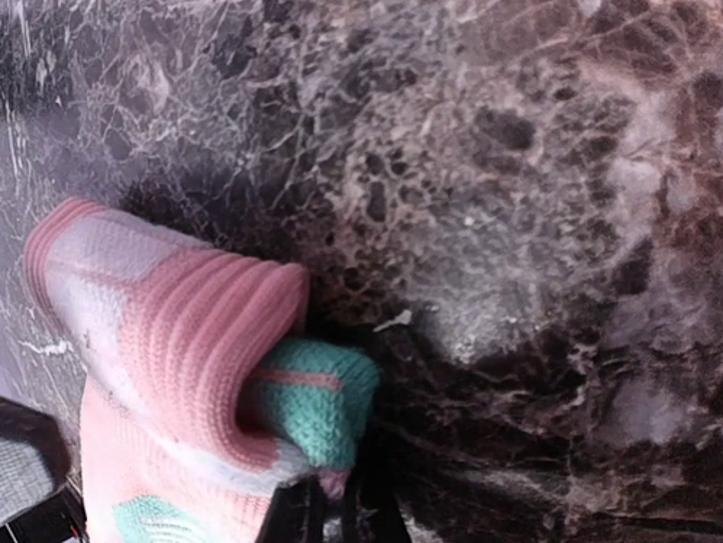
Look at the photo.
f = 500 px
How much extra distance from the camera does the spot at <231, 222> have compared with the spot at <467, 220>, in cm? Tell me briefly.
Close to 3.2 cm.
Who's farther from the camera here, the spot at <483, 281> or the spot at <58, 149>? Tell me briefly.
The spot at <58, 149>, it's more distant.
Distance between the spot at <455, 323> and the spot at <467, 220> please
Give it in cm. Tell me briefly.
1.5 cm or so.
